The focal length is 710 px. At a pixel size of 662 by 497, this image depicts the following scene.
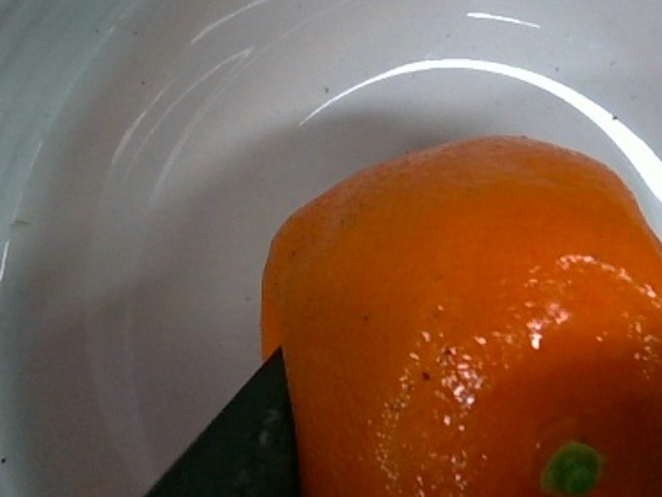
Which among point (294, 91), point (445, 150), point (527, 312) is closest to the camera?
point (527, 312)

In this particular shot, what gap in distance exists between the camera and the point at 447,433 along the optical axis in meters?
0.073

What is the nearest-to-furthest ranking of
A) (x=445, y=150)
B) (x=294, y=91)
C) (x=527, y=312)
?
(x=527, y=312), (x=445, y=150), (x=294, y=91)

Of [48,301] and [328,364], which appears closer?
[328,364]

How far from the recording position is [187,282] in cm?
12.8

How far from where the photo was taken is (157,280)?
0.410 feet

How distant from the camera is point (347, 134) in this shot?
0.445 ft

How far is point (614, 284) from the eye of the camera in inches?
2.93

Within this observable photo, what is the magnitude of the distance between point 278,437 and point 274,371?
0.043 feet

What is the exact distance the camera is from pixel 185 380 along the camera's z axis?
12.8 cm

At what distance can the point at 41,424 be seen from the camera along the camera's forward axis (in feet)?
0.369

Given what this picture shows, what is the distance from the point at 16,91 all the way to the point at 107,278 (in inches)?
1.24

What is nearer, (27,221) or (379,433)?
(379,433)

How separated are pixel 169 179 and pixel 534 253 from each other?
0.070 metres

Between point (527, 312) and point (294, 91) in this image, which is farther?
point (294, 91)

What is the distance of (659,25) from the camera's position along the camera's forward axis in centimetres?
13.6

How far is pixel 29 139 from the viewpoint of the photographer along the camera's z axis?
108 millimetres

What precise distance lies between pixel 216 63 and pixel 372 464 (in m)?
0.074

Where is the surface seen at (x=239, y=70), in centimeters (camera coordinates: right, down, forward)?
(-1.6, -3.1, 12.4)

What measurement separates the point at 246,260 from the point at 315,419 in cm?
5.5

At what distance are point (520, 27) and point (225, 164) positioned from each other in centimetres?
6.5

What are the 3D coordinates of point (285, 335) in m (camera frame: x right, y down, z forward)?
(-0.005, 0.010, 0.087)

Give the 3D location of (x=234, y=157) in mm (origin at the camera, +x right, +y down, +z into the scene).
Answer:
(-17, -16, 129)
